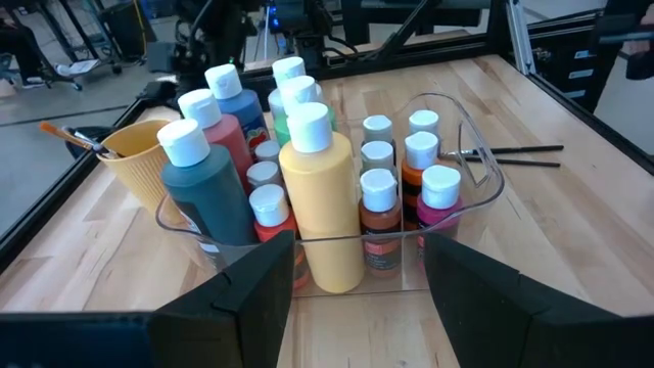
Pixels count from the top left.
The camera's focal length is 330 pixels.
Query: How far from the camera would you say the spot at pixel column 353, row 353 is?
A: 25.3 cm
B: 12.8 cm
Result: A
Query: Next: the spot at pixel column 292, row 158 or the spot at pixel column 575, row 266, which is closer to the camera?
A: the spot at pixel column 575, row 266
B: the spot at pixel column 292, row 158
Result: B
Query: please estimate depth for the tall yellow bottle at pixel column 318, row 209
A: 40.8 cm
B: 22.1 cm
Result: B
Query: Which is the more distant of the spot at pixel column 203, row 113 and the spot at pixel column 295, row 38?
A: the spot at pixel column 295, row 38
B: the spot at pixel column 203, row 113
Result: A
Query: Distance between the tall yellow bottle at pixel column 318, row 209 and the spot at pixel column 292, row 158 please
A: 3.8 cm
B: 5.8 cm
Result: A
Query: How far is the spot at pixel column 326, row 204 from me, looking through this camera?
A: 22.0 cm
B: 10.4 cm
Result: A
